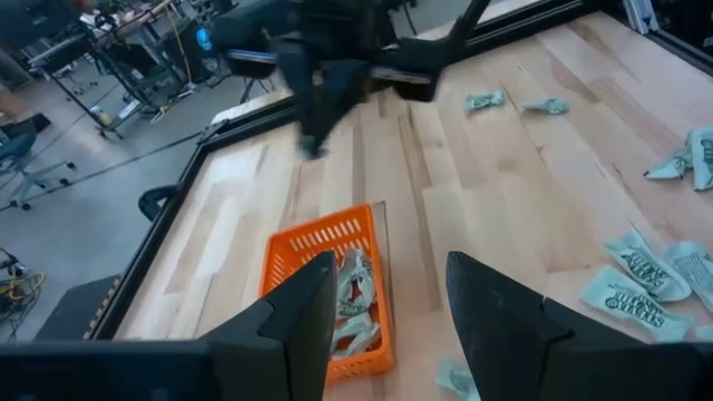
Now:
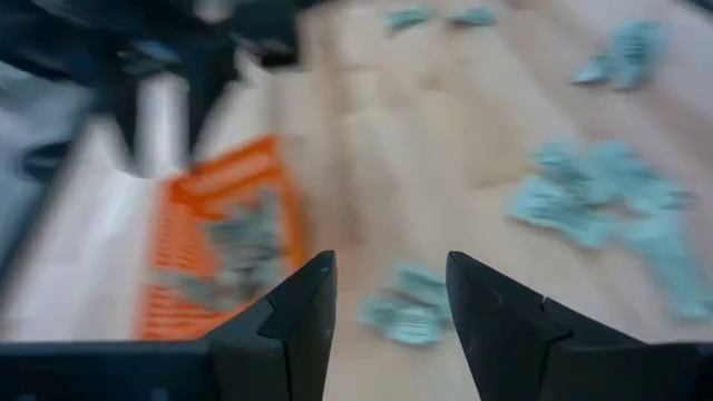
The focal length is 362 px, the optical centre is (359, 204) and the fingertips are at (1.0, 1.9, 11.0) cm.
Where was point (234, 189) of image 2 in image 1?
[326, 247]
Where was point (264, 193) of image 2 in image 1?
[354, 253]
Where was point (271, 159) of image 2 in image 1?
[362, 226]
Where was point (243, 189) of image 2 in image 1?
[335, 249]
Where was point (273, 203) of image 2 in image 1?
[361, 262]
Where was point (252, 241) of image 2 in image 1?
[341, 296]
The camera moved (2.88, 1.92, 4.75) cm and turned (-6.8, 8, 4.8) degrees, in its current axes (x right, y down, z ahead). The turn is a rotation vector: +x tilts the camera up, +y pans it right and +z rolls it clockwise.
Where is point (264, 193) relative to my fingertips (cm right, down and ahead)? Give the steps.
In image 1: (354, 253)
Lens distortion: small
With the camera's turn undone = (354, 253) rotated by (6.8, -8, -4.8) degrees = (306, 212)
Shift in x = 306 - 264 = 42 px
Pixels from centre = 306 - 359 = -53 px
Depth = (focal length · move right - pixels from centre · move ahead) / shift = (362 · 2.88 - (-53) · 4.75) / 42 = (1042.56 - (-251.75)) / 42 = 1294.31 / 42 = 30.8 cm
Right of the camera = (x - centre x) · depth / focal length = (264 - 359) · 30.8 / 362 = -8.1 cm
Down from the camera = (y - centre y) · depth / focal length = (193 - 204) · 30.8 / 362 = -0.9 cm
From the fingertips = (right, down, depth) - fingertips = (-8.1, -0.9, 30.8) - (1.0, 1.9, 11.0) = (-9.1, -2.8, 19.8) cm
Between the fingers? no
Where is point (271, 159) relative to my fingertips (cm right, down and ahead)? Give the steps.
In image 1: (362, 226)
Lens distortion: small
With the camera's turn undone = (362, 226) rotated by (6.8, -8, -4.8) degrees = (311, 185)
Shift in x = 311 - 271 = 40 px
Pixels from centre = 311 - 359 = -48 px
Depth = (focal length · move right - pixels from centre · move ahead) / shift = (362 · 2.88 - (-48) · 4.75) / 40 = (1042.56 - (-228)) / 40 = 1270.56 / 40 = 31.8 cm
Right of the camera = (x - centre x) · depth / focal length = (271 - 359) · 31.8 / 362 = -7.7 cm
Down from the camera = (y - centre y) · depth / focal length = (159 - 204) · 31.8 / 362 = -4.0 cm
From the fingertips = (right, down, depth) - fingertips = (-7.7, -4.0, 31.8) - (1.0, 1.9, 11.0) = (-8.7, -5.9, 20.8) cm
Between the fingers? no
